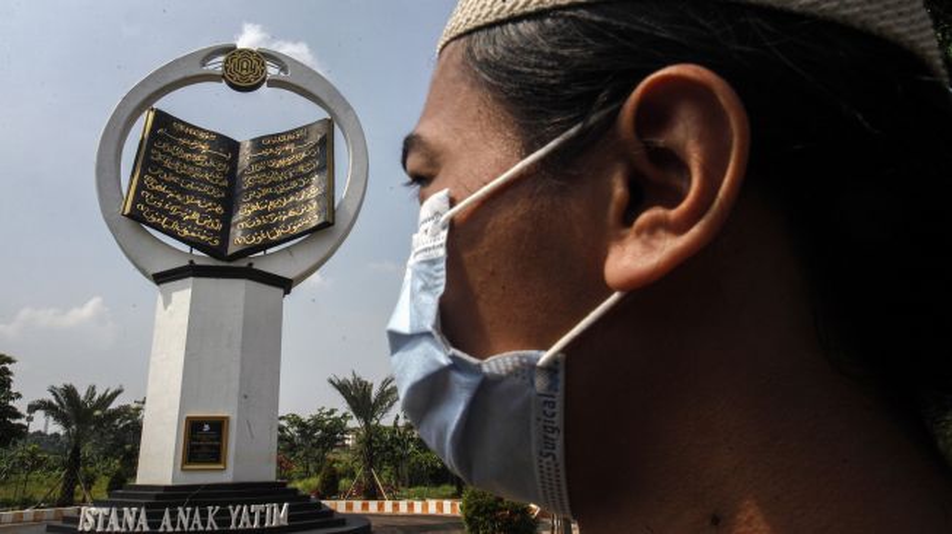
Work out how far the blue surgical mask is from the camera's viewpoint. Roughly is fine.
Answer: Looks like 24cm.
